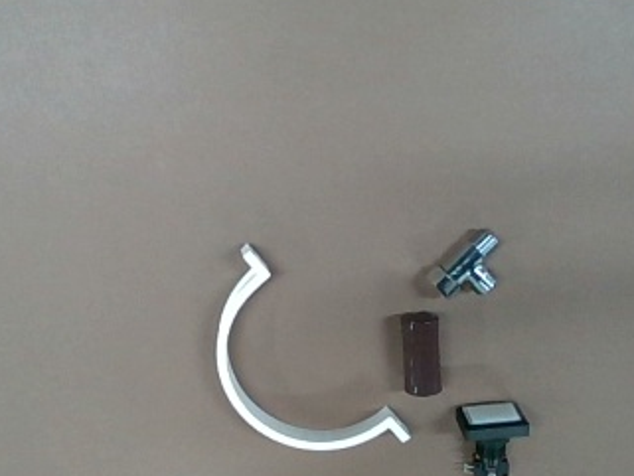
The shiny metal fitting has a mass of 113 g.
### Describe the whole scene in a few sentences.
Four separate objects lie on a plain brownish surface, all in the lower half of the view. There is a white curved bracket, a shiny metal fitting with a side branch, and a dark brown cylinder-like piece. Near the bottom edge is a black item with a light grey rectangular face, partly cut off by the frame.

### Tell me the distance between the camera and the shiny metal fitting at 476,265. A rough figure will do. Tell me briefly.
About 23 inches.

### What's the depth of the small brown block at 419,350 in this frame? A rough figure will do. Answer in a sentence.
It's 23 inches away.

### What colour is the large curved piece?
The curved piece is white.

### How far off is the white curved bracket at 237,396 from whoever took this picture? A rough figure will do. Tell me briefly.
Depth: 23 inches.

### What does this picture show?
It shows a few small hardware-like parts, including a white curved bracket and a metal fitting, spread out on a plain brown surface.

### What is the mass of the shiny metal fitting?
113 g

